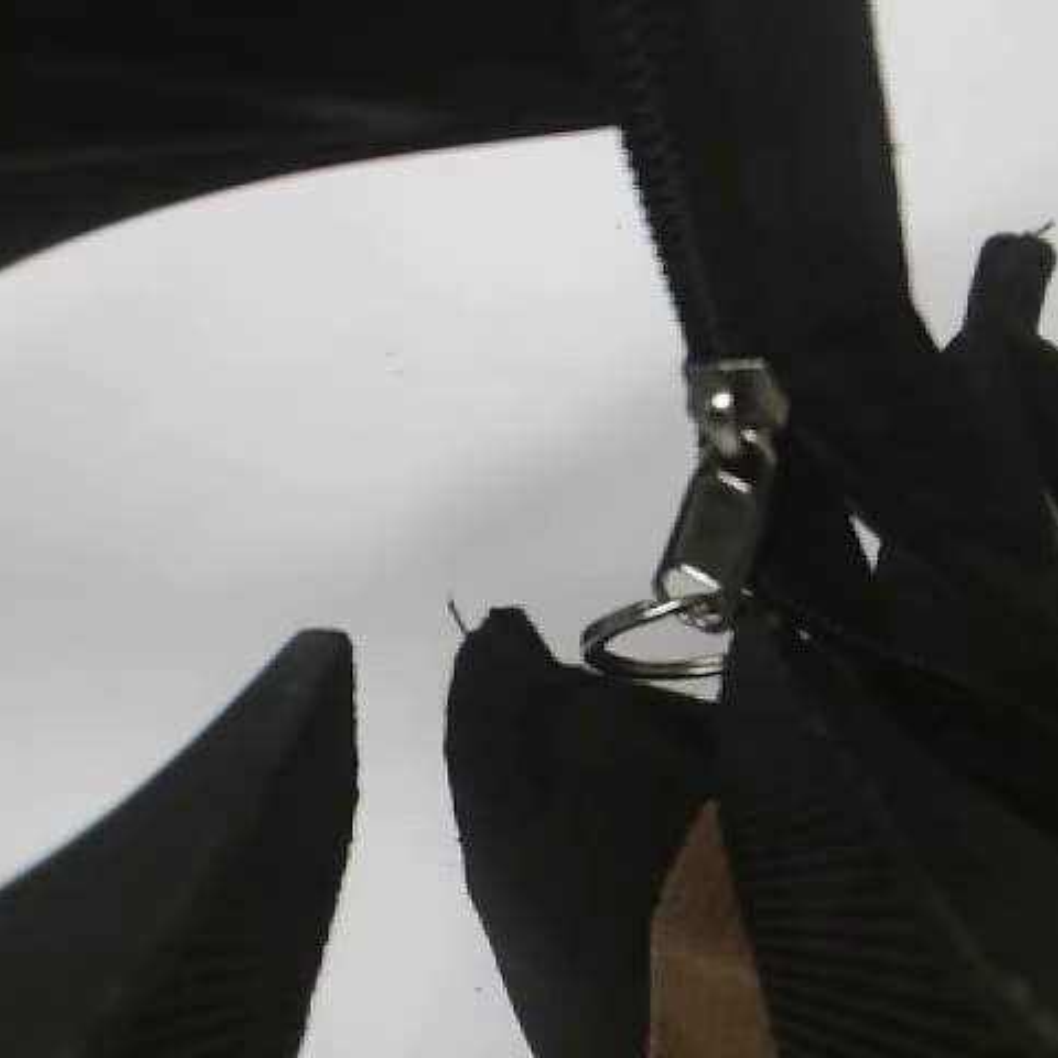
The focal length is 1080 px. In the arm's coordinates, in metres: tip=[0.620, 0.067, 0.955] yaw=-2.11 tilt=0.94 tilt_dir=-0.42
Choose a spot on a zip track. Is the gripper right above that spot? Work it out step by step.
Zip track: pixel (666, 199)
Going straight down, the gripper lands at: (565, 770)
Error right in the image ~ 0.018 m
Error up in the image ~ 0.035 m
Image right, in the arm's axes = (cos(yaw), sin(yaw)) = (cos(-2.11), sin(-2.11)) = (-0.513, -0.858)
Image up, in the arm's axes = (-sin(yaw), cos(yaw)) = (0.858, -0.513)
Move = error right * image right + error up * image up = 0.018 * (-0.513, -0.858) + 0.035 * (0.858, -0.513) = (0.021, -0.033) m
Target = tip + move = (0.620, 0.067) + (0.021, -0.033) = (0.641, 0.034) m
Length of the move = sqrt(0.021**2 + (-0.033)**2) = 0.039 m
Lined up (within 0.02 m)? 0.039 >= 0.02, so no
